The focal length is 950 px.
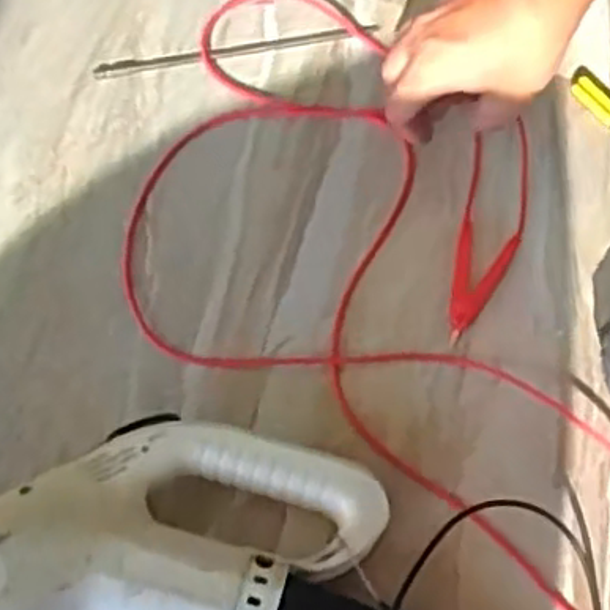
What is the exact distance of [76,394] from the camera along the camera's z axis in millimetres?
580

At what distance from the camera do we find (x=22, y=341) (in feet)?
1.949

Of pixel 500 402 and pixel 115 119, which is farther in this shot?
pixel 115 119

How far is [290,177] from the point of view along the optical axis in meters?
0.640

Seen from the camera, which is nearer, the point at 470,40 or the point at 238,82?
the point at 470,40

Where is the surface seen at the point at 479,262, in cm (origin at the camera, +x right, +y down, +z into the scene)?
(10.9, -2.6, 59.4)

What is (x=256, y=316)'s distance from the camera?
0.597 meters

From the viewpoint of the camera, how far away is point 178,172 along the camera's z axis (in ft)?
2.108

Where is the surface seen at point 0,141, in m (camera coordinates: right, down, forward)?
(-0.202, -0.107, 0.663)

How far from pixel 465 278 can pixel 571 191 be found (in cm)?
10.0

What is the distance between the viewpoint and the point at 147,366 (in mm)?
575

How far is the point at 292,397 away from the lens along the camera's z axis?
56.5cm

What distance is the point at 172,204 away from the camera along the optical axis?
632mm

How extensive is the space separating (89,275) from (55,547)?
0.710ft

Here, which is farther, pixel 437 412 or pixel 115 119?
pixel 115 119

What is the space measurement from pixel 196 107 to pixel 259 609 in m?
0.358

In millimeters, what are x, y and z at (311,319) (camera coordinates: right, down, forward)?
(4, 9, 595)

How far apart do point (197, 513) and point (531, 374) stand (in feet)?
0.699

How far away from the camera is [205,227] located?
625 millimetres

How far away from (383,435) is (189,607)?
0.162m

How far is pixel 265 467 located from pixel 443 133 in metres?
0.267
